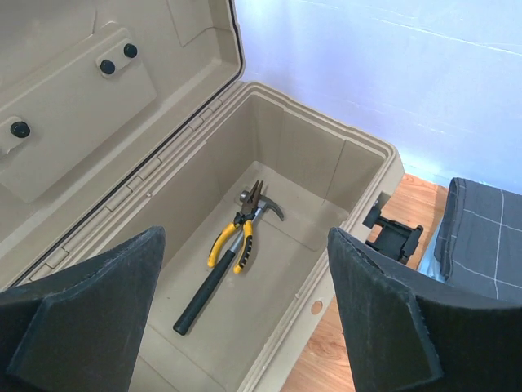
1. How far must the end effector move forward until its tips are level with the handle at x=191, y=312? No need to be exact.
The handle at x=191, y=312: 8 cm.
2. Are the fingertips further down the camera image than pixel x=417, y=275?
No.
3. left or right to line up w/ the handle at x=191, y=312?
Left!
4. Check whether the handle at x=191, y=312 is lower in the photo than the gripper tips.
Yes.
